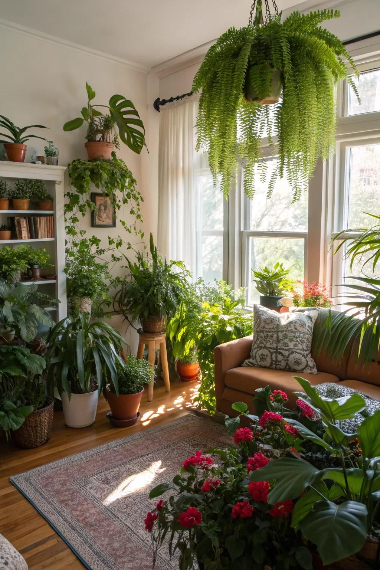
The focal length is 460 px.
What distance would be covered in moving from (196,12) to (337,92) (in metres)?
1.20

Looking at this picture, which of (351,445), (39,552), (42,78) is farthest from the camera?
(42,78)

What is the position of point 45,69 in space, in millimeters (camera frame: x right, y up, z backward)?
(-1210, 1805, -3865)

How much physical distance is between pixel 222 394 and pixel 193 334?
66cm

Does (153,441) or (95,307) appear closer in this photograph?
(153,441)

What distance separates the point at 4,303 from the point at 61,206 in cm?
99

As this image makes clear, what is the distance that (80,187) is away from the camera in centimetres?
394

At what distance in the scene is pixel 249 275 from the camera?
4.19 m

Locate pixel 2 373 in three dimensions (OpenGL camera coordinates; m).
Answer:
(-1.24, -0.59, -3.05)

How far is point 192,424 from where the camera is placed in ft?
11.2

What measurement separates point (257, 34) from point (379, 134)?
201 centimetres

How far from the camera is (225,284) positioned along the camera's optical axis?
13.5 ft

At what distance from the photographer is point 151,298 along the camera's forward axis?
3.86 m

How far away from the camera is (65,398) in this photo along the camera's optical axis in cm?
335

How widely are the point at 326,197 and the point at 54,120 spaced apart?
7.79 feet

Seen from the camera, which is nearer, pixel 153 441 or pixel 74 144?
pixel 153 441

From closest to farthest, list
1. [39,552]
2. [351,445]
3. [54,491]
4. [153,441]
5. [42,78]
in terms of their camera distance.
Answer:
1. [351,445]
2. [39,552]
3. [54,491]
4. [153,441]
5. [42,78]

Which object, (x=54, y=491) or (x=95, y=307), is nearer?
(x=54, y=491)

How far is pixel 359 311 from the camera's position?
158 cm

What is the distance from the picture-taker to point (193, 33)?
3.79 metres

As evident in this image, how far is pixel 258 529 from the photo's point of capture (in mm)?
1263

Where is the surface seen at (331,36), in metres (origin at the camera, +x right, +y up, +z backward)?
(0.45, 0.79, -1.47)

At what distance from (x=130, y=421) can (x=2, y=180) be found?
2098 mm
